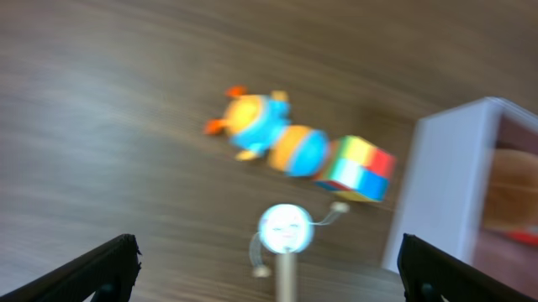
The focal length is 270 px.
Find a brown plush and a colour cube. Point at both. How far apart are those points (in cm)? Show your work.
Brown plush: at (510, 206), depth ≈ 26.5 cm
Colour cube: at (354, 175), depth ≈ 26.1 cm
Gap across the image ≈ 15.9 cm
Depth gap = 26.5 - 26.1 = 0.4 cm
Total distance = √(gap across the image² + depth gap²) = √(15.9² + 0.4²) = 15.9 cm
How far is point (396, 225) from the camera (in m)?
0.315
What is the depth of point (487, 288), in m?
0.060
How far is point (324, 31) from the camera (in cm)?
33.6
